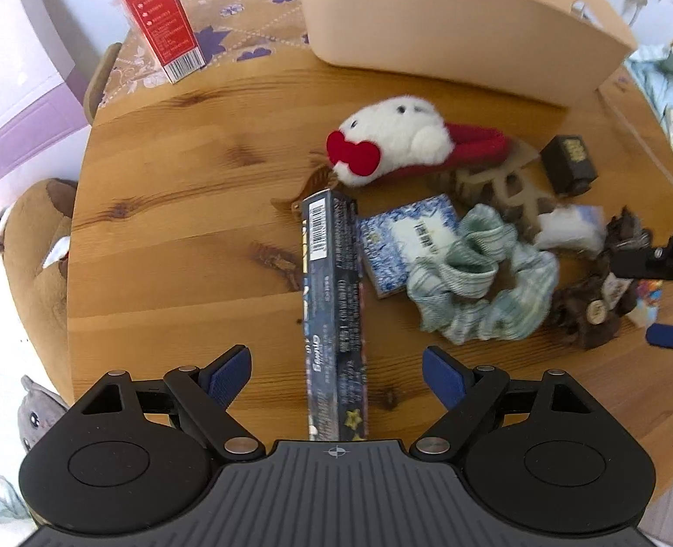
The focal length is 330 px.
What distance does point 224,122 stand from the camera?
0.227m

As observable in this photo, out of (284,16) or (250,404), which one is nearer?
(250,404)

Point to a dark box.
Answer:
(334,302)

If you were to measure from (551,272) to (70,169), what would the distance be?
1.699 ft

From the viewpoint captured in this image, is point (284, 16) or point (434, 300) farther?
point (284, 16)

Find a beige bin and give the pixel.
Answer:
(461, 32)

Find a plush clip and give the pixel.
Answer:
[395, 140]

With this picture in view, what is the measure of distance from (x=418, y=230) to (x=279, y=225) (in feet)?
0.289

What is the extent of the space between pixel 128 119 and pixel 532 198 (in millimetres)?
344

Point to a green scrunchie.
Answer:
[478,289]

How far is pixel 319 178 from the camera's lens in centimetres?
20.9

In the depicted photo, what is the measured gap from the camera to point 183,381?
0.086m

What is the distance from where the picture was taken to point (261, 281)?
0.661 feet

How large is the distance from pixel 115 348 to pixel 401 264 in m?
0.212

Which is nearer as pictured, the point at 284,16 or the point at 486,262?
the point at 486,262

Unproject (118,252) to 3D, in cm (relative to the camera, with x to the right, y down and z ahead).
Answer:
(-16.8, -1.7, 20.9)

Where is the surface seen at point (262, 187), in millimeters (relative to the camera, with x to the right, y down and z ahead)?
(-51, -59, 214)

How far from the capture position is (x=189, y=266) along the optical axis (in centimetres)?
20.5

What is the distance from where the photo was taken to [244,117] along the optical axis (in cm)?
22.6

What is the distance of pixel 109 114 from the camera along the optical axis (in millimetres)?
240

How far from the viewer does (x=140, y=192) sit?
0.218 metres
